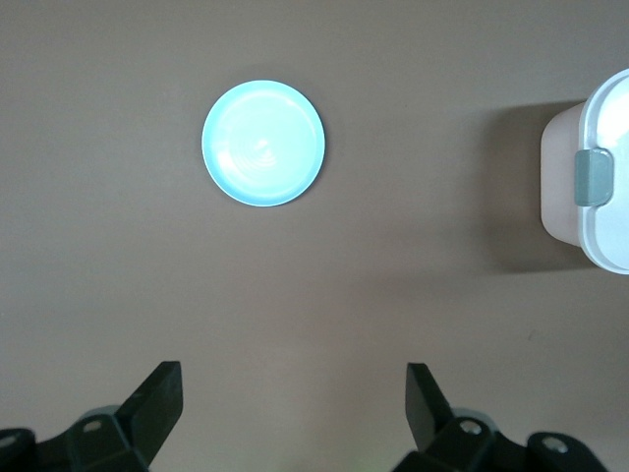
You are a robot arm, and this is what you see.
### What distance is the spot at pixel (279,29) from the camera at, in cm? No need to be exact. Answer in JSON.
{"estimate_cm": 56}

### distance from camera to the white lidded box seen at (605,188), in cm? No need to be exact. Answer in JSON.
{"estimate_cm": 43}

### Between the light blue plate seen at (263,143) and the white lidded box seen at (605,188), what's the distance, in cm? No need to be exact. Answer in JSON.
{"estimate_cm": 45}

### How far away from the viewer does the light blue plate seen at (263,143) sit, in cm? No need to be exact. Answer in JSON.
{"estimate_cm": 58}

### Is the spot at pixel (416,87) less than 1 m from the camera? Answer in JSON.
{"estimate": true}

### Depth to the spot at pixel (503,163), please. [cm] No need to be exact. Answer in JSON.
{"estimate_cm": 58}

